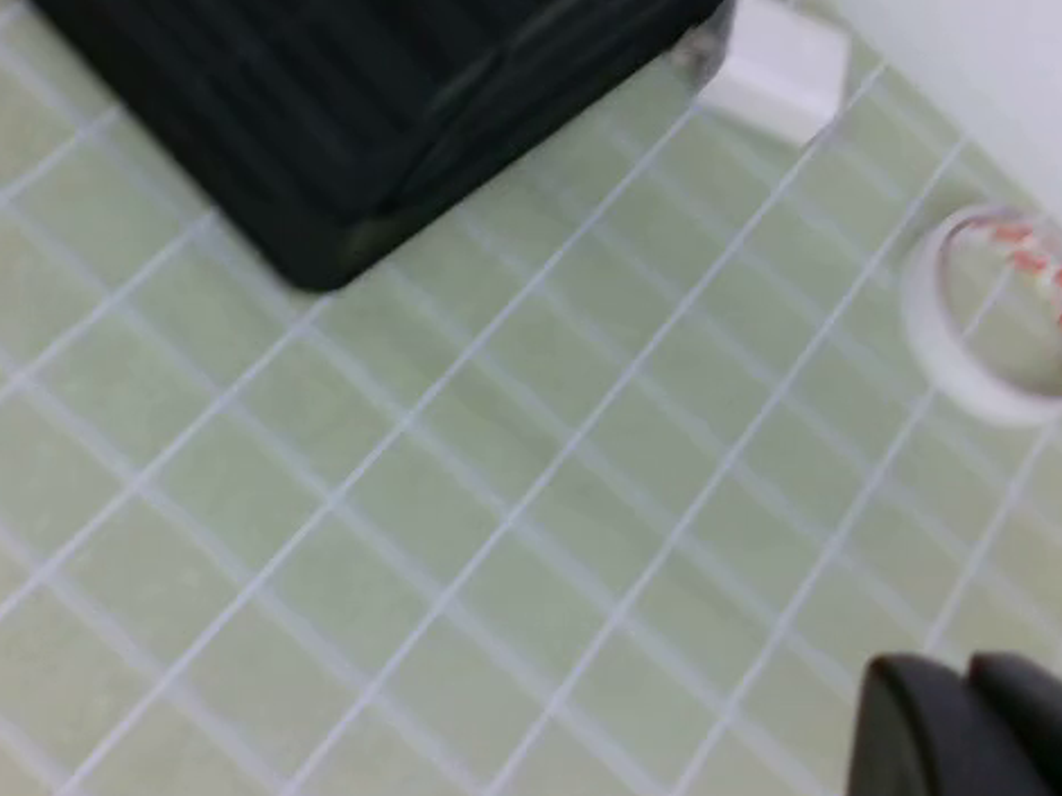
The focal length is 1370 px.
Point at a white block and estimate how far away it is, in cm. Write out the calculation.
Location: (776, 66)
Endpoints: (717, 42), (843, 93)
Size in pixels = sqrt((843 - 717)^2 + (93 - 42)^2) = 136 px
True size ≈ 5.8 cm
Depth = focal length * true size / size in pixels = 1370 * 5.8 / 136 = 58.4 cm
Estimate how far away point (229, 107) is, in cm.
45.0
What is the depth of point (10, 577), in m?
0.405
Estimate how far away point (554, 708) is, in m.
0.447
